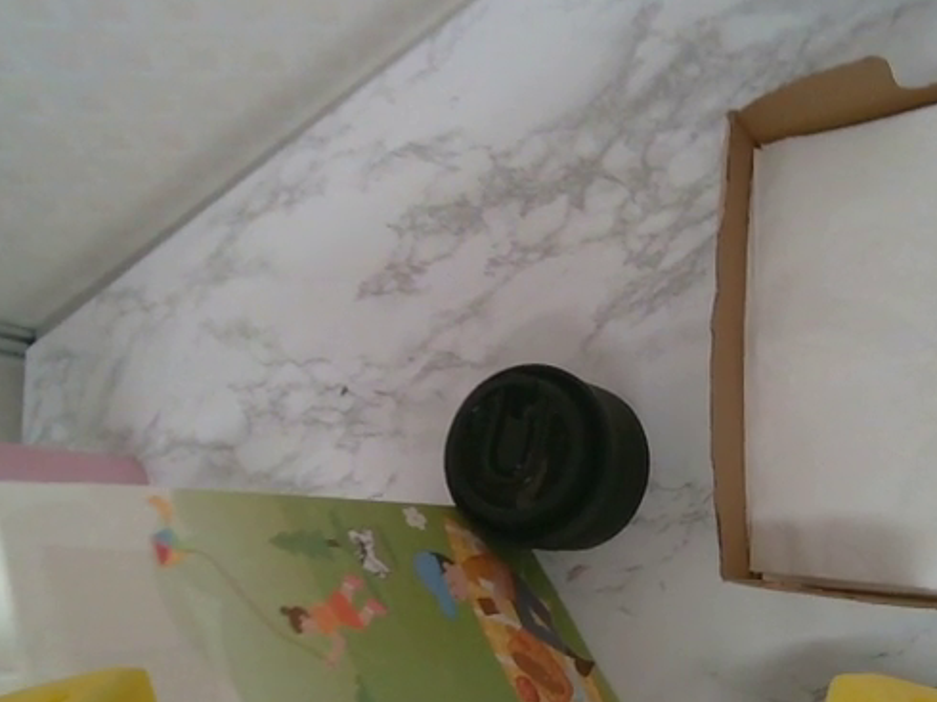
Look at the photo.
Prompt: Report the depth value at the squat black cylinder.
Response: about 0.347 m

Prompt: Judging by the image, how wide do you think the squat black cylinder is?
Response: about 0.099 m

Prompt: Give me the depth of the brown cardboard carrier.
Response: about 0.311 m

